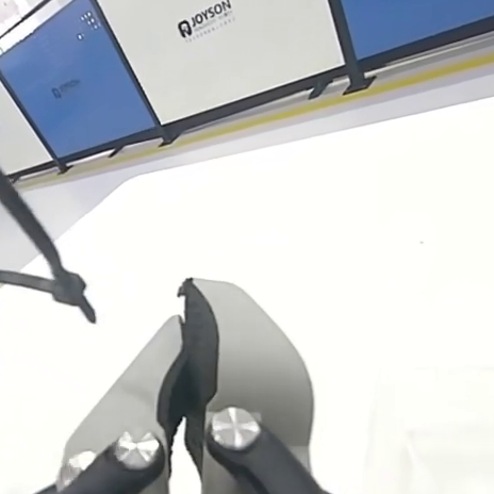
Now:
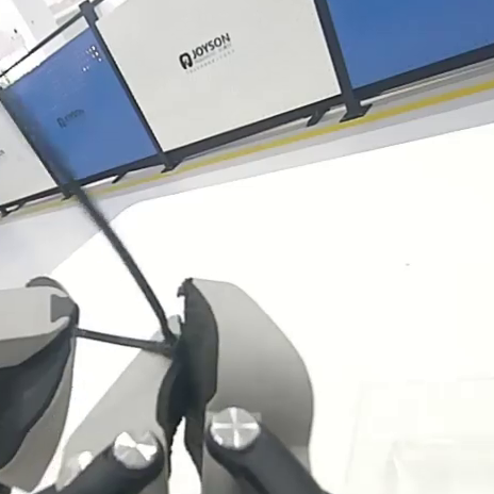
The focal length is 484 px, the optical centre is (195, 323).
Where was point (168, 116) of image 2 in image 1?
[167, 87]
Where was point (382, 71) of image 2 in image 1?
[388, 41]
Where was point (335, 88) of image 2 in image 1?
[339, 59]
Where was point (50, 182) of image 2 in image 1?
[45, 155]
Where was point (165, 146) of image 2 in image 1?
[163, 118]
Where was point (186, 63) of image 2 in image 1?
[185, 31]
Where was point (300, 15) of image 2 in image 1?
out of view
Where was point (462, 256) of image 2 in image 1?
[479, 233]
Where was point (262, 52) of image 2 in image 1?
[264, 20]
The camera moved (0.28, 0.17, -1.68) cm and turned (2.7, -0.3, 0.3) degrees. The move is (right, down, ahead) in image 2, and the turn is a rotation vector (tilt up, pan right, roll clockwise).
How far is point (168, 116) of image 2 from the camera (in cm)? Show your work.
Same point in image 1: (167, 87)
Lens distortion: small
Without the rotation = (167, 87) rotated by (-2.7, 0.3, -0.3) degrees = (169, 115)
Shift in x = 169 - 168 = 1 px, too small to triangulate
Depth: about 286.7 cm
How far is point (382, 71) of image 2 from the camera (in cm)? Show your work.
Same point in image 1: (388, 41)
Lens distortion: small
Without the rotation = (388, 41) rotated by (-2.7, 0.3, -0.3) degrees = (385, 69)
Shift in x = 385 - 382 = 3 px, too small to triangulate
Depth: about 218.0 cm
